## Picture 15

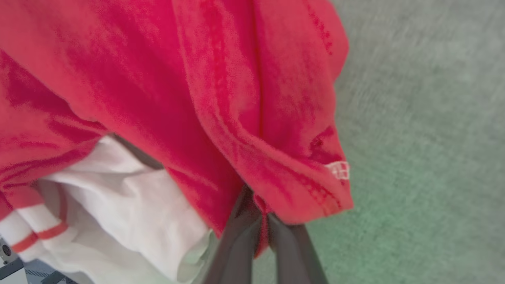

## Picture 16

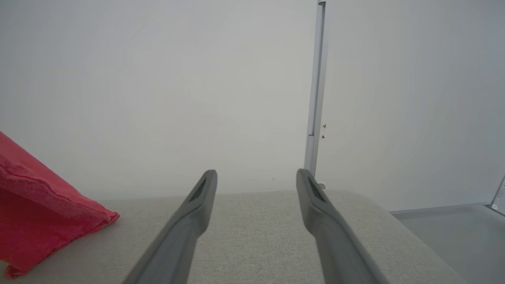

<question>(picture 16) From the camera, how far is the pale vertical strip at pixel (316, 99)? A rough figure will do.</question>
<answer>Seen from the camera, the pale vertical strip at pixel (316, 99) lies at a depth of 25 in.</answer>
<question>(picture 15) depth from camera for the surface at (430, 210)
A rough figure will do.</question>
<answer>Looking through the camera, the surface at (430, 210) is about 4 in away.</answer>
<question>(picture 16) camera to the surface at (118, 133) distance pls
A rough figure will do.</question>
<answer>From the lens, the surface at (118, 133) is about 22 in away.</answer>
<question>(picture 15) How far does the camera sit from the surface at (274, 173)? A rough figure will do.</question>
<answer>The z-distance from the camera to the surface at (274, 173) is 3 in.</answer>
